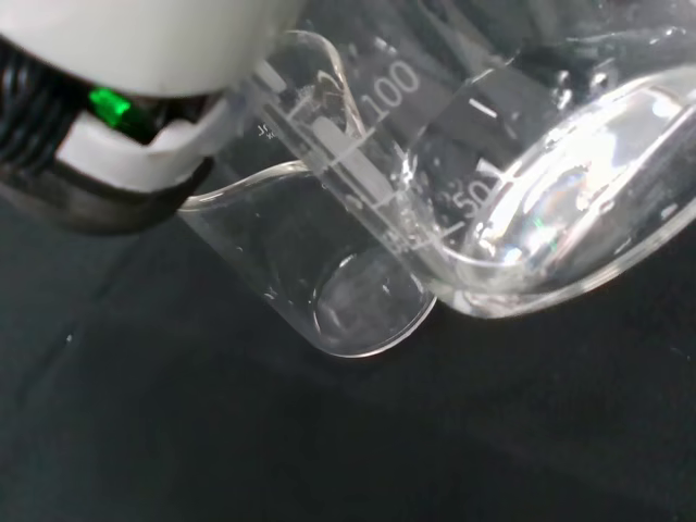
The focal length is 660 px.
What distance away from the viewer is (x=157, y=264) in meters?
0.355

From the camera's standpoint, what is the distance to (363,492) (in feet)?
0.729

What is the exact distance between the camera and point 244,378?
278 mm

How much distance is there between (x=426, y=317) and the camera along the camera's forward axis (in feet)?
0.831

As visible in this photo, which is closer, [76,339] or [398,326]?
[398,326]

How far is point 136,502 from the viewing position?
0.264 metres

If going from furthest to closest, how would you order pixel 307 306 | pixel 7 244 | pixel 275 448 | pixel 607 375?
pixel 7 244 → pixel 307 306 → pixel 275 448 → pixel 607 375

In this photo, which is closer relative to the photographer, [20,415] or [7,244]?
[20,415]

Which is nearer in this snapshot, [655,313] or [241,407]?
[655,313]

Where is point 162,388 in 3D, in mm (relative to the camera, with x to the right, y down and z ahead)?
(-84, 56, 296)

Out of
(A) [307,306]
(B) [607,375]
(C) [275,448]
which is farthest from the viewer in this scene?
(A) [307,306]

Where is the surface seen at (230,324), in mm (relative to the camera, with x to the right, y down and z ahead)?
(-55, 28, 301)

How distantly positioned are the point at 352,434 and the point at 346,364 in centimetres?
3.0

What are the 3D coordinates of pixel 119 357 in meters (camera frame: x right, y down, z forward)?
(-0.112, 0.046, 0.323)

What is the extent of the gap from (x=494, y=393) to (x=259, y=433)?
0.304ft

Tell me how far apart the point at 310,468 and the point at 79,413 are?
13.3 cm

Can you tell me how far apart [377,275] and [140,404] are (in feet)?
0.397

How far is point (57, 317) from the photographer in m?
0.368

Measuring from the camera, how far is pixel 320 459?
0.779 feet

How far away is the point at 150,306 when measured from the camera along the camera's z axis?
1.103 feet

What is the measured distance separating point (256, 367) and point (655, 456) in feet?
0.507

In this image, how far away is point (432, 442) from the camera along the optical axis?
8.74 inches

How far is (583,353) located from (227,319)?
15.8 cm
